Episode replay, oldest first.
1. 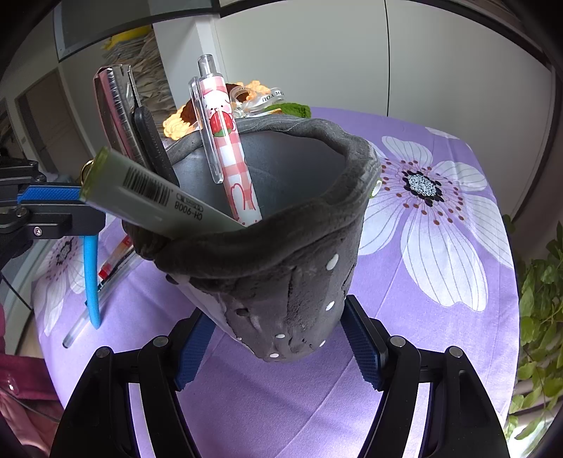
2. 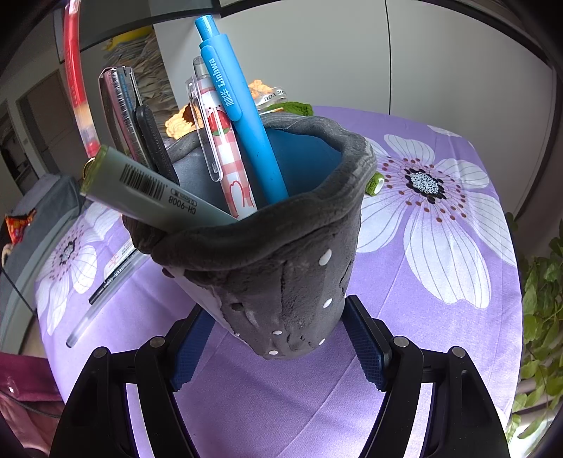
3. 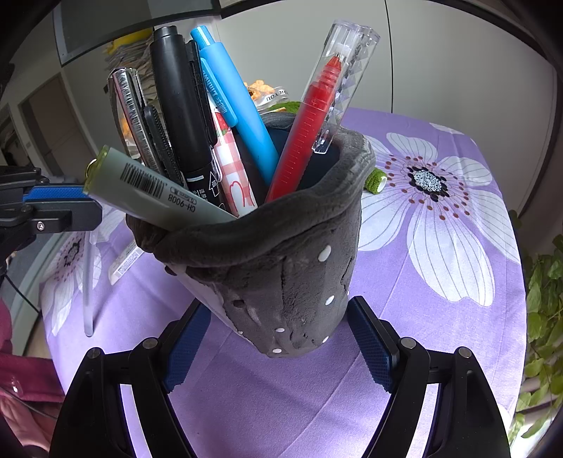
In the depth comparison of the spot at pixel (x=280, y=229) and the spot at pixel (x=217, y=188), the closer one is the spot at pixel (x=280, y=229).
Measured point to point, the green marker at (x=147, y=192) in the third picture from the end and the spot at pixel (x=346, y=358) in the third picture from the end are 117 mm apart.
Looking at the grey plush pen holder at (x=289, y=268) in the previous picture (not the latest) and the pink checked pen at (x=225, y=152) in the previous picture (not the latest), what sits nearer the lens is the grey plush pen holder.
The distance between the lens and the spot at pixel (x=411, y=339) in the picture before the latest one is 100 mm.
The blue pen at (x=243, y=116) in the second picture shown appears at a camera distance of 65 mm.
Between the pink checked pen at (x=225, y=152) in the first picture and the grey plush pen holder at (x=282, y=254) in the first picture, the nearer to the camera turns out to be the grey plush pen holder.
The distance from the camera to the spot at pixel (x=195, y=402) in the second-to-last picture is 93 mm.
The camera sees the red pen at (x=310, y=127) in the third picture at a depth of 60 mm.
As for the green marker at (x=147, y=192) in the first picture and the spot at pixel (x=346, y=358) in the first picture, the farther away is the spot at pixel (x=346, y=358) in the first picture.
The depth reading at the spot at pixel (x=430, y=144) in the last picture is 227 mm.
